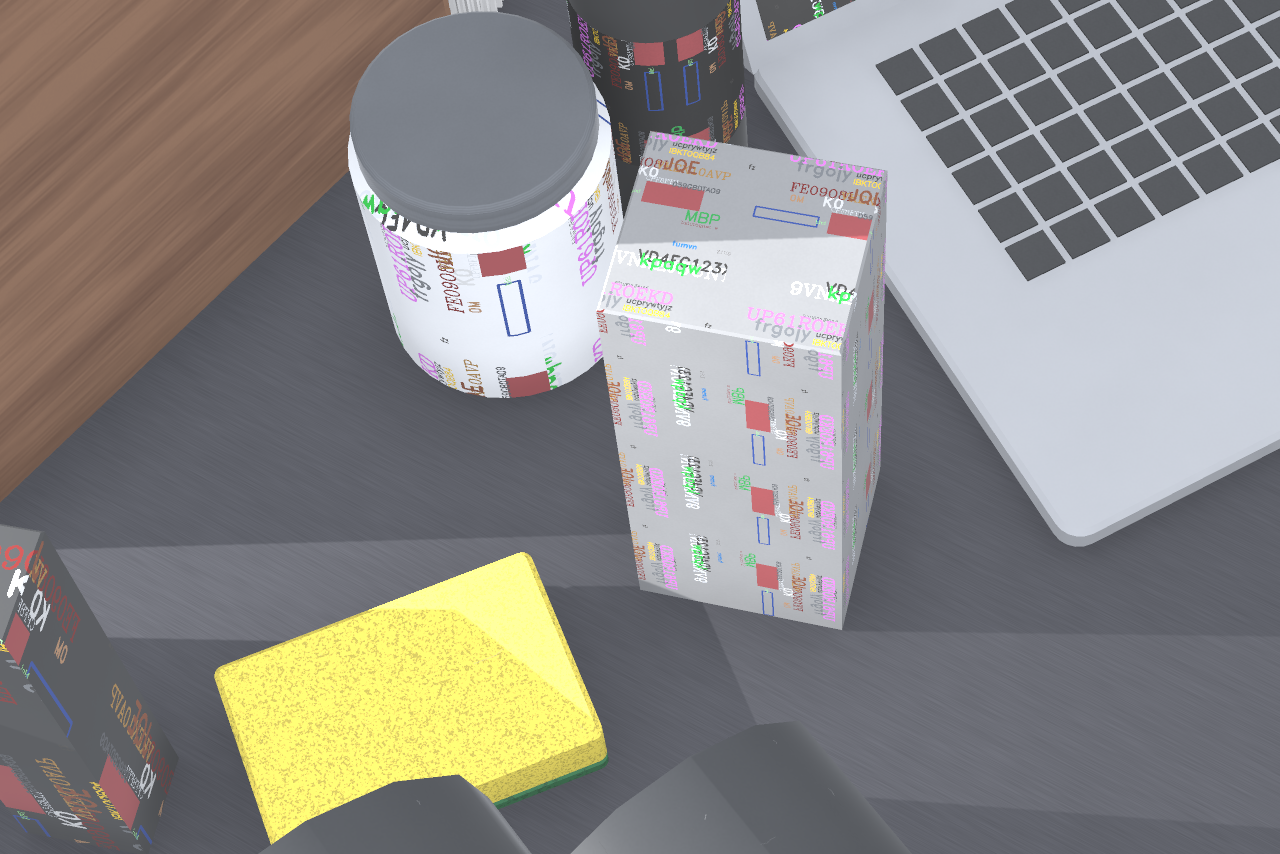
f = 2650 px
1. Guess how far the sponge at 416,700 is from the lens.
88 cm.
2. how far the jar at 488,200 from the sponge at 416,700
17 cm.
3. Tell me how far into the scene the box at 748,373 sits, measured from the camera.
77 cm.
4. Estimate how far from the lens the spot at pixel 889,133 is.
99 cm.
5. Estimate depth: the jar at 488,200.
86 cm.
6. Compute the depth of the spot at pixel 1142,852 in camera coordinates.
87 cm.
7. What is the depth value of the spot at pixel 1041,608?
91 cm.
